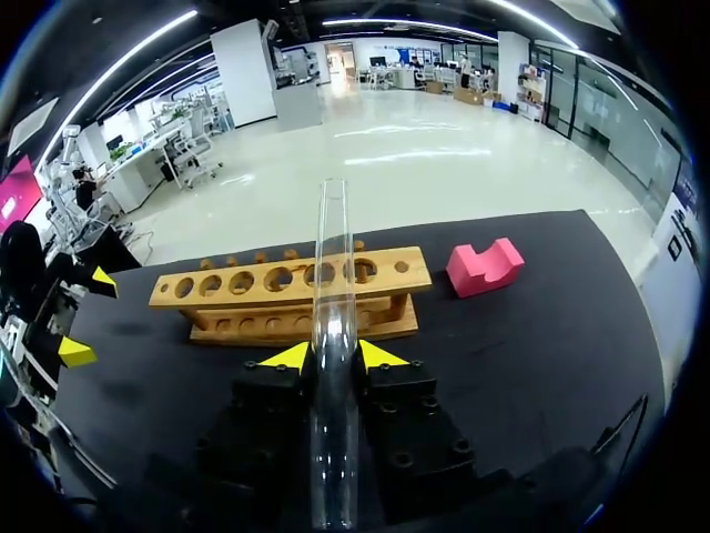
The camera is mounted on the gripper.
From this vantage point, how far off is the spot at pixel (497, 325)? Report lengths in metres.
0.20 metres.
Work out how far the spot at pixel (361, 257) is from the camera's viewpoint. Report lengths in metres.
0.17 metres.
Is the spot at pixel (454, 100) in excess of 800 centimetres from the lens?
Nope.
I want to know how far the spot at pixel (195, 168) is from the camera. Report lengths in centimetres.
252 centimetres.
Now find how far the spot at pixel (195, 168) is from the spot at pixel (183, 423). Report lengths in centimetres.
325 centimetres.
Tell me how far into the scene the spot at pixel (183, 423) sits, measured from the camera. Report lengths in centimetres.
15 centimetres.
